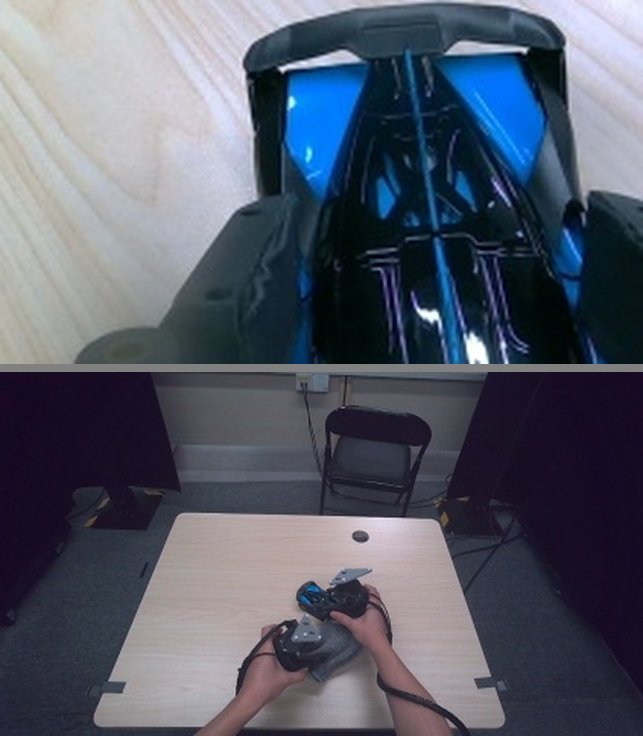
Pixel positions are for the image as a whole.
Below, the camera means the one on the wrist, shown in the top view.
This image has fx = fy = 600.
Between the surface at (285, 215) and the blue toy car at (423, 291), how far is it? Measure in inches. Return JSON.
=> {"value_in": 0.9}
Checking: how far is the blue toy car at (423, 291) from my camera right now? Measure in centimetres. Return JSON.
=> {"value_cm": 8.4}
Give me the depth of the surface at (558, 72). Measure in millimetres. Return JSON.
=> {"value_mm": 114}
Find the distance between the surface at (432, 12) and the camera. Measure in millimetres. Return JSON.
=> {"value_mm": 117}
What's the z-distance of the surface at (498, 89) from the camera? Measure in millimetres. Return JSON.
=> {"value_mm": 107}
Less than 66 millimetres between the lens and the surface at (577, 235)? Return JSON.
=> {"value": false}
